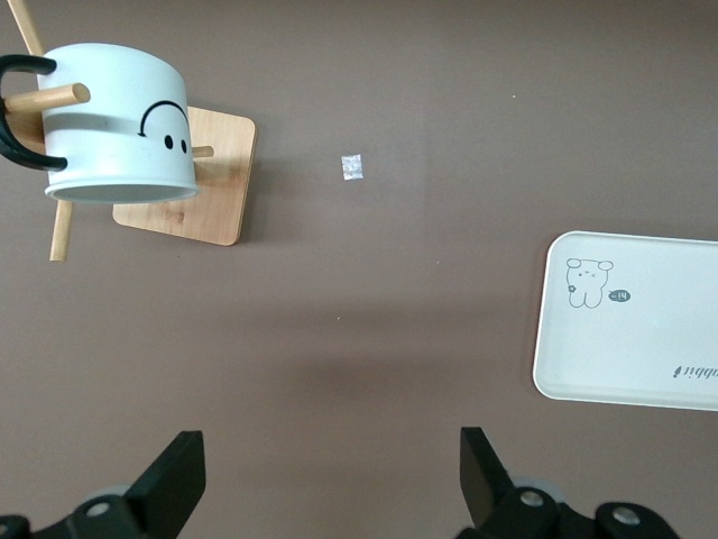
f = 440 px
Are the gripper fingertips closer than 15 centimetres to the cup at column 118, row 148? Nope.
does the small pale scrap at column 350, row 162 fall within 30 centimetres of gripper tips Nope.
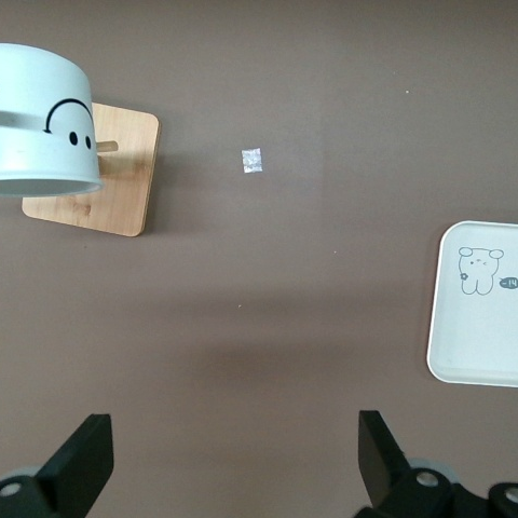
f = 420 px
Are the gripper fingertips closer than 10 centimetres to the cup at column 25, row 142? Nope.
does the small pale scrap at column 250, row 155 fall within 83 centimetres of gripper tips Yep.
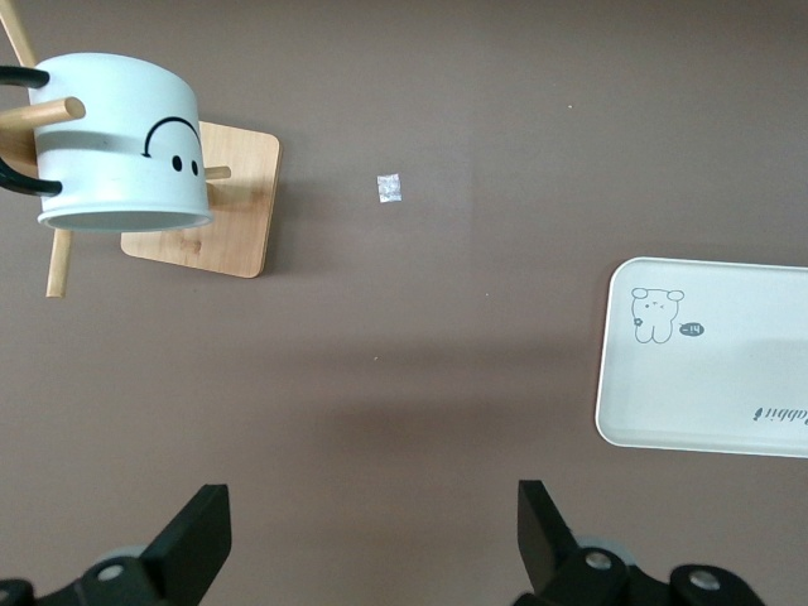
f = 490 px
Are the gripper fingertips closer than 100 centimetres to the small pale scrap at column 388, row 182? Yep.
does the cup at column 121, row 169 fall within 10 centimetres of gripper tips Nope.
